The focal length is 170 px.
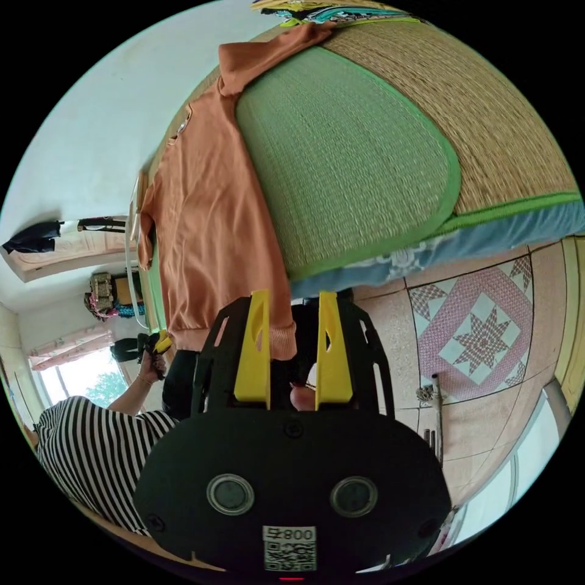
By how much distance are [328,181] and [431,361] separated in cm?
79.7

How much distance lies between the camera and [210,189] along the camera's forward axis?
0.30m

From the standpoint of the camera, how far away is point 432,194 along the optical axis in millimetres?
115

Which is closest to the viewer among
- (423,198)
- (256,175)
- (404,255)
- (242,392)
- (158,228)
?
(242,392)

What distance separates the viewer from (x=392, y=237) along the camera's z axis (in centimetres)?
14.8

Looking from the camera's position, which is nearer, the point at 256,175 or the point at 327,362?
the point at 327,362

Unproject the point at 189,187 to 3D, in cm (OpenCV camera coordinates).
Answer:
(-29.1, -29.7, 35.9)

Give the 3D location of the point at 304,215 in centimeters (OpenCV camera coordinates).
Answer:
(1.1, -10.0, 19.7)

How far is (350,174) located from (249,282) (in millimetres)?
194

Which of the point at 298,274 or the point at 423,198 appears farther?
the point at 298,274

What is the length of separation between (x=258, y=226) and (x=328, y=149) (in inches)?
5.39

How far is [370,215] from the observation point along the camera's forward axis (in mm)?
156

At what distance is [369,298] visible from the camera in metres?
0.68

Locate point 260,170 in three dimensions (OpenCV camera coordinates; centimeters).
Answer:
(-5.5, -19.9, 22.4)

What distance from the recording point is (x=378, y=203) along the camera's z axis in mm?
149

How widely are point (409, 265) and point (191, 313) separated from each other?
0.41 metres

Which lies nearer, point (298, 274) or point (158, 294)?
point (298, 274)

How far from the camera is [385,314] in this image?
0.66 meters

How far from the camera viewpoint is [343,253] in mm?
180

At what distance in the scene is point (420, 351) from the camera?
0.60 meters

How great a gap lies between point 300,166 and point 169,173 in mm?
610

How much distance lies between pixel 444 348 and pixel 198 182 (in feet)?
3.33

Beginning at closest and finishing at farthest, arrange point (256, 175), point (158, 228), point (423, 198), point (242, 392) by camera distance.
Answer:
point (242, 392), point (423, 198), point (256, 175), point (158, 228)
